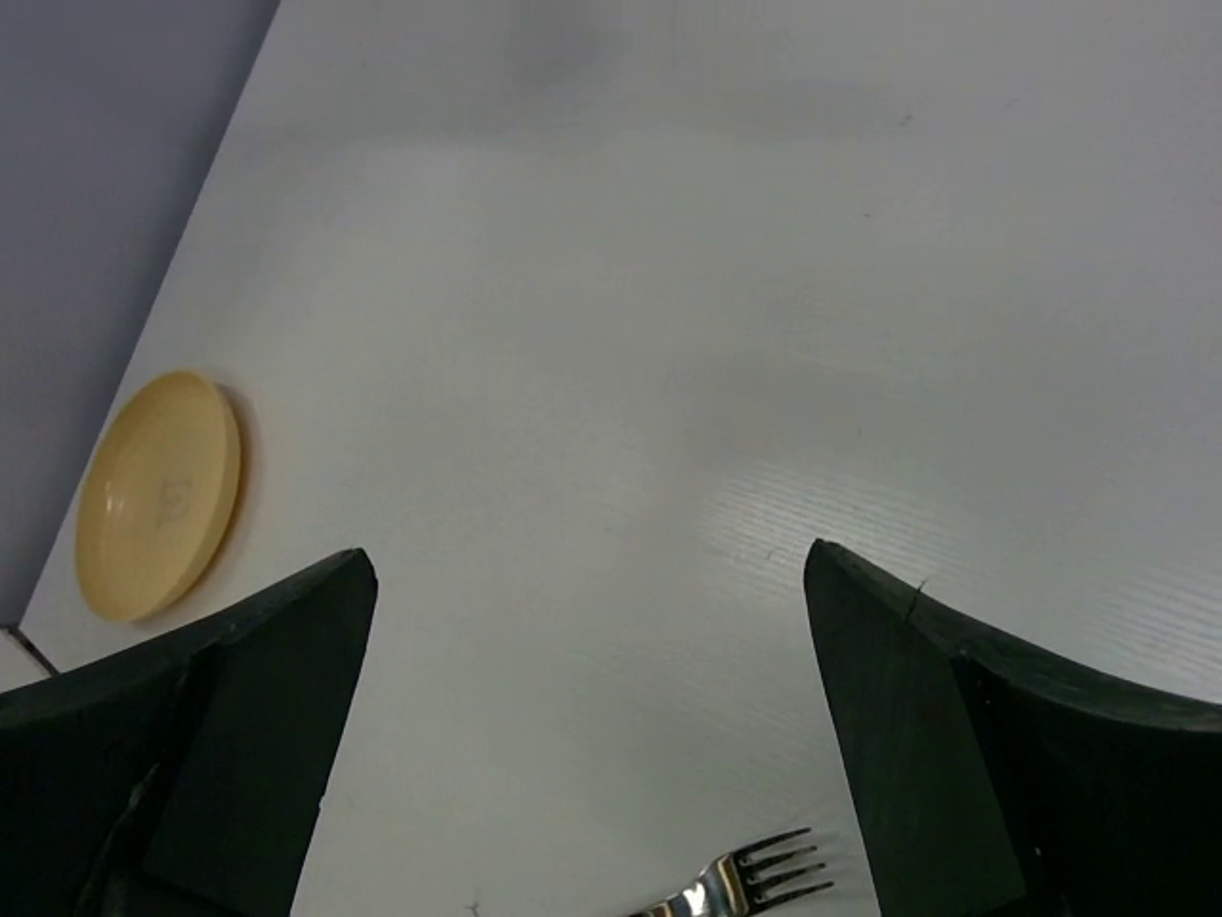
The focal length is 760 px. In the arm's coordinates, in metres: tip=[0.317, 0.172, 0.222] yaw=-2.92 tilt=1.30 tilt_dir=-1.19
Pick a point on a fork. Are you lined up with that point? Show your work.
Fork: at (732, 887)
Where the gripper would land if it went straight down: (848, 660)
Gap right in the picture ~ -0.057 m
Gap up in the picture ~ -0.085 m
Picture right, in the arm's axes = (cos(yaw), sin(yaw)) = (cos(-2.92), sin(-2.92)) = (-0.976, -0.220)
Picture up, in the arm's axes = (-sin(yaw), cos(yaw)) = (0.220, -0.976)
Move = gap right * picture right + gap up * picture up = -0.057 * (-0.976, -0.220) + (-0.085) * (0.220, -0.976) = (0.037, 0.096) m
Target = tip + move = (0.317, 0.172) + (0.037, 0.096) = (0.354, 0.268) m
Distance to move = sqrt(0.037**2 + 0.096**2) = 0.103 m
Lined up (within 0.02 m)? 0.103 >= 0.02, so no
